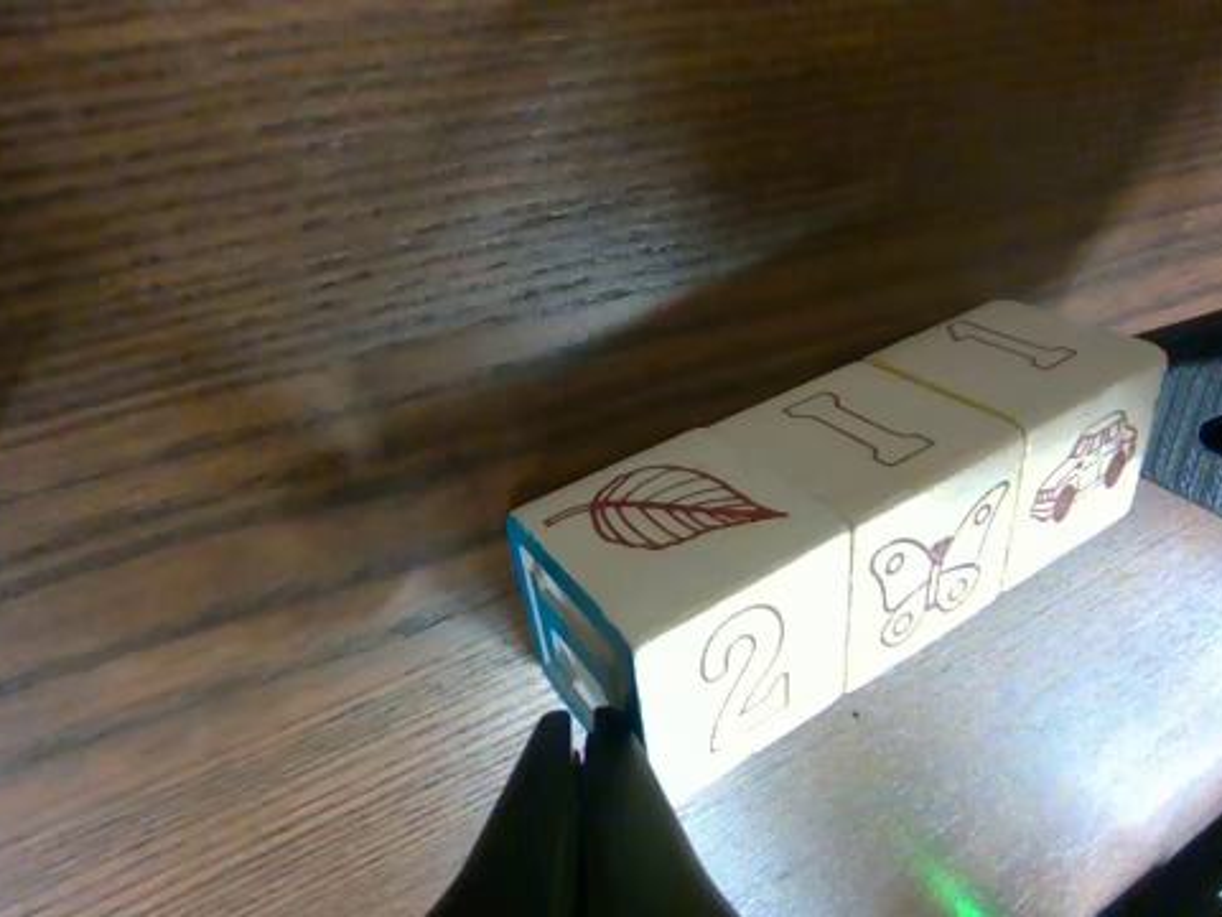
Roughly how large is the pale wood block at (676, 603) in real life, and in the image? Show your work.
Real size ~ 4.1 cm
Endpoints: (556, 683), (824, 507)
Apparent size = sqrt((824 - 556)**2 + (683 - 507)**2) = 321 px
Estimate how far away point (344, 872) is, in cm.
11.9
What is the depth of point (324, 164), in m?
0.079
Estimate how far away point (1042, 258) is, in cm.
14.3
